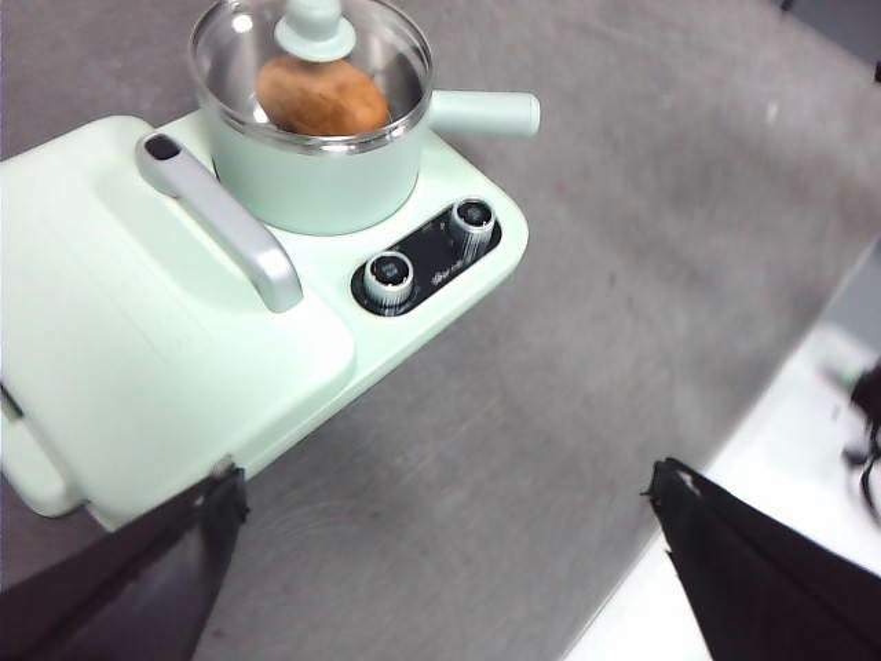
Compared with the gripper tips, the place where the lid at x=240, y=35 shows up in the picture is higher.
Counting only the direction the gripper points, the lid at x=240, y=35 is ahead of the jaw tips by 0.352 m.
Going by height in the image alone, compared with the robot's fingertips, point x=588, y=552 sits lower.
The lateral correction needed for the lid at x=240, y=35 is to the left.
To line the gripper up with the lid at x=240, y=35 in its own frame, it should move 0.140 m left and 0.109 m up.
